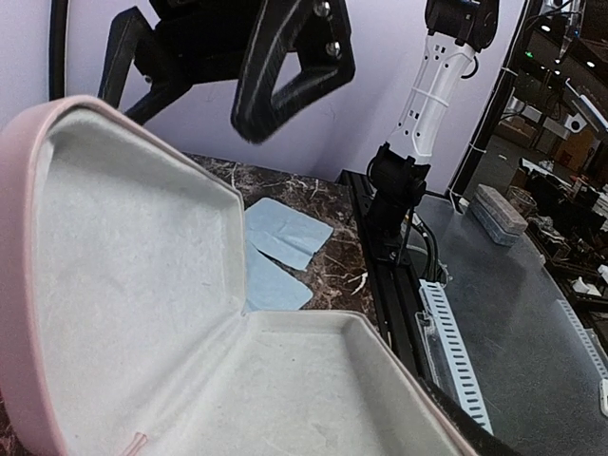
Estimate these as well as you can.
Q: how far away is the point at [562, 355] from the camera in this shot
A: about 394 mm
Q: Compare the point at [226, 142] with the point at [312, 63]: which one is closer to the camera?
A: the point at [312, 63]
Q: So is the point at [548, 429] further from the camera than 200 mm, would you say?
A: yes
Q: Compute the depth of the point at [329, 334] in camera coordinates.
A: about 175 mm
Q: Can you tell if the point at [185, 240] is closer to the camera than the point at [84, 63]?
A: yes
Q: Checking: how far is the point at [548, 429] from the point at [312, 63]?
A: about 488 mm
